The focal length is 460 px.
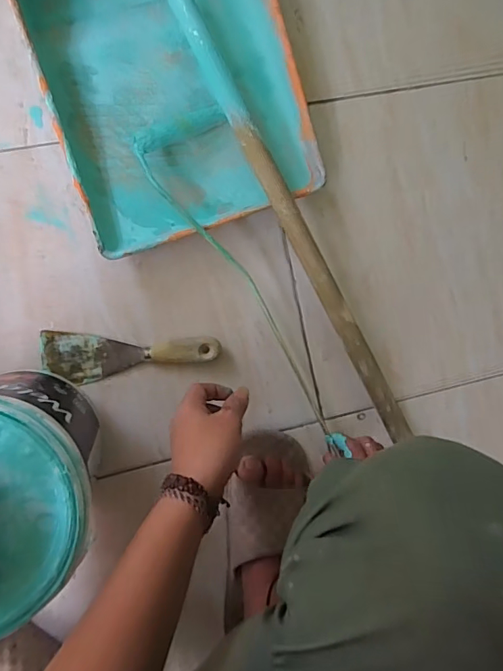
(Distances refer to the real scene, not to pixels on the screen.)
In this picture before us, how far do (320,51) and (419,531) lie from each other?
559 millimetres

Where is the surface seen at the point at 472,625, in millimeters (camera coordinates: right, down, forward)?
(89, 117, 209)

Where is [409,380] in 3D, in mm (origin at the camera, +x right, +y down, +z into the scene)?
(199, 55, 624)

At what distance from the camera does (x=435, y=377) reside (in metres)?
0.632

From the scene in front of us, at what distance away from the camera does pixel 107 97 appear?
0.488 metres

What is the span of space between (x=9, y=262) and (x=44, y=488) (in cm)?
27.4

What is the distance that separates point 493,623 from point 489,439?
496 millimetres

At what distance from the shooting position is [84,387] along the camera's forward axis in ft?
1.709

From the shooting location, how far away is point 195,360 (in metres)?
0.532

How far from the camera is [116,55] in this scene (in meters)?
0.490

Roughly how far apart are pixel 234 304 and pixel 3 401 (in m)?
0.288

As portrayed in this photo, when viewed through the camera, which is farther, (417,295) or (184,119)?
(417,295)

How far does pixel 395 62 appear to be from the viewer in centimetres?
58.6

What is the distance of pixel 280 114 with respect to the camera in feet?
1.782

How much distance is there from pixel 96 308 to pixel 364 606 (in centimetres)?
39.8

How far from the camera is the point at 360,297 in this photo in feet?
1.972

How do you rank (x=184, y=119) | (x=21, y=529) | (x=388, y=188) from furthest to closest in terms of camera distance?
1. (x=388, y=188)
2. (x=184, y=119)
3. (x=21, y=529)

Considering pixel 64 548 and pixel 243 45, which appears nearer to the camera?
pixel 64 548

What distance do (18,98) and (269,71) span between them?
0.972ft

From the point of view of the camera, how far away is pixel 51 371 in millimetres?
512

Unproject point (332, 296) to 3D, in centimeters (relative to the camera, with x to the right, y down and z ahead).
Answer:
(8.9, -4.5, 52.7)

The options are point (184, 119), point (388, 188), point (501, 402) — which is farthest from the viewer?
point (501, 402)

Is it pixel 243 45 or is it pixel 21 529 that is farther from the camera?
pixel 243 45
